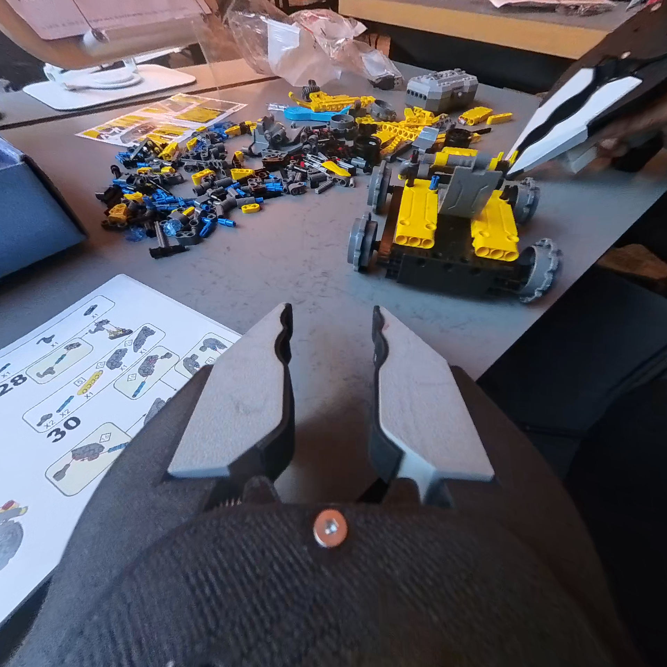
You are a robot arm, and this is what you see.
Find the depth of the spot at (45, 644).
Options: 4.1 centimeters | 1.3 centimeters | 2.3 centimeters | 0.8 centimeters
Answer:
4.1 centimeters
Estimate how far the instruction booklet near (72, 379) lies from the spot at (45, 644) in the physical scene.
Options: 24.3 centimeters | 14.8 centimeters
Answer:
14.8 centimeters
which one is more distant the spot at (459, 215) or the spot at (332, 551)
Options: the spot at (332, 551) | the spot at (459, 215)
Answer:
the spot at (459, 215)
